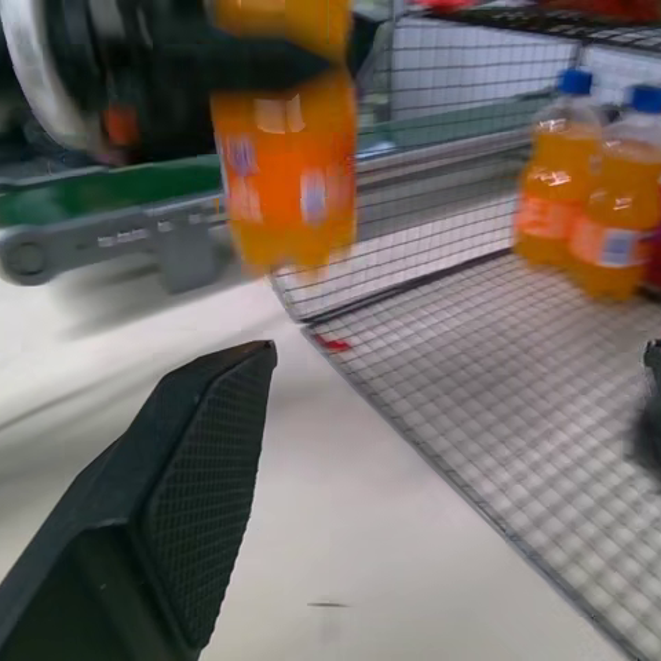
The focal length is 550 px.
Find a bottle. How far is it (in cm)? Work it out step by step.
Pixel: (612, 234)
Opposite edges: (595, 295), (659, 89)
Apparent span = sqrt((659 - 595)^2 + (295 - 89)^2) = 216 px
True span ≈ 15.6 cm
Depth = focal length * true span / apparent span = 550 * 15.6 / 216 = 39.7 cm
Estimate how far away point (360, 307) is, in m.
0.426
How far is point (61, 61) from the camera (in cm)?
17.6
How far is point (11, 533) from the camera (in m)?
0.255
